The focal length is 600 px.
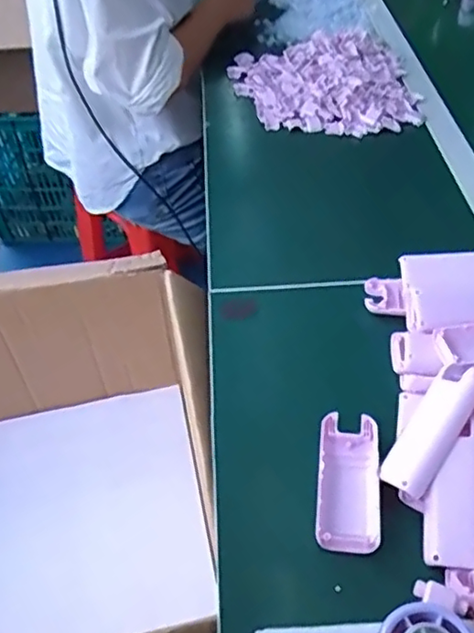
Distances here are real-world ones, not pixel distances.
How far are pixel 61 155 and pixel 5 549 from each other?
0.726 meters

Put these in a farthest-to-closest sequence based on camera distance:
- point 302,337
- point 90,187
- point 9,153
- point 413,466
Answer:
1. point 9,153
2. point 90,187
3. point 302,337
4. point 413,466

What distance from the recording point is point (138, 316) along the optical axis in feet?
2.655

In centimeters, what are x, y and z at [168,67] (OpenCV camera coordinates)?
(-9.7, -35.8, 88.1)

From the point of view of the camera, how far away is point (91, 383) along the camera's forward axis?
2.902 feet

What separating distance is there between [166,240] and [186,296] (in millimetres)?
466

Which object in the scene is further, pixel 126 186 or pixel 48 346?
pixel 126 186

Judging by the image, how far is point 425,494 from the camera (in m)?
0.416

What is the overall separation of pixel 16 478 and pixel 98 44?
23.82 inches

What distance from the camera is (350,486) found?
443mm

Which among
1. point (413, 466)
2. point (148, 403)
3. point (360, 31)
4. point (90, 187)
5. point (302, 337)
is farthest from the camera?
point (90, 187)

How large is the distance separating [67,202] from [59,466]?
3.693 ft

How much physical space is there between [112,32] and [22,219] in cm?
120.0

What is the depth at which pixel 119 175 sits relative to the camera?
105.6cm

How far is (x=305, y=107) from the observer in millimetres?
831

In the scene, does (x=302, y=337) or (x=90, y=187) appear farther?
(x=90, y=187)

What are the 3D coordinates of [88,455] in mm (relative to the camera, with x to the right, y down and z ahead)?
(-210, 197, 858)

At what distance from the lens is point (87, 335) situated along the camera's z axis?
0.824m

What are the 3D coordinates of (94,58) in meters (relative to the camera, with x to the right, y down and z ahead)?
(-0.196, -0.356, 0.850)

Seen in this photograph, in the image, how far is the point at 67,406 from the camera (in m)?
0.899

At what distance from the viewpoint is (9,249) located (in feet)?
6.597

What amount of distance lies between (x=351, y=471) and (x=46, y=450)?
0.551m

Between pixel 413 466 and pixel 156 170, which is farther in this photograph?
pixel 156 170
